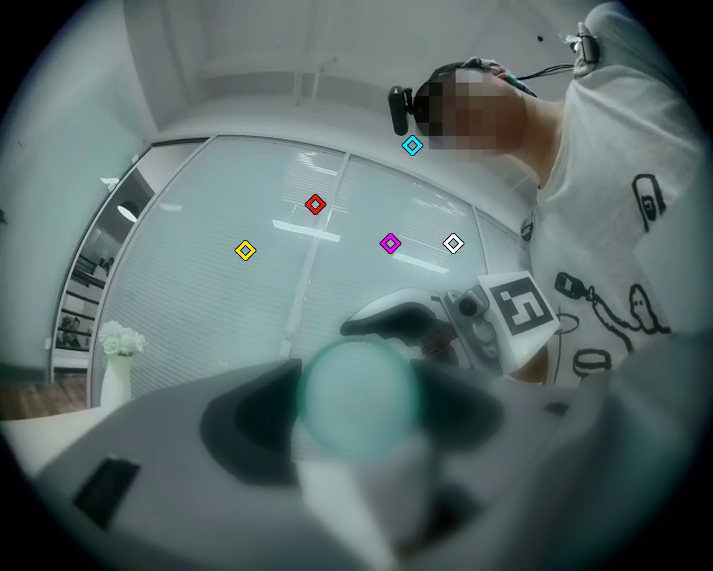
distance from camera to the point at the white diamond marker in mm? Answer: 985 mm
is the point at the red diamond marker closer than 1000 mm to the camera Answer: Yes
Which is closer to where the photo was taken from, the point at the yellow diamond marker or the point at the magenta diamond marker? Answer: The point at the yellow diamond marker
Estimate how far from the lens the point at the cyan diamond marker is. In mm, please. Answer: 1344 mm
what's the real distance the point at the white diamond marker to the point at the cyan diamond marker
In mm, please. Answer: 1161 mm
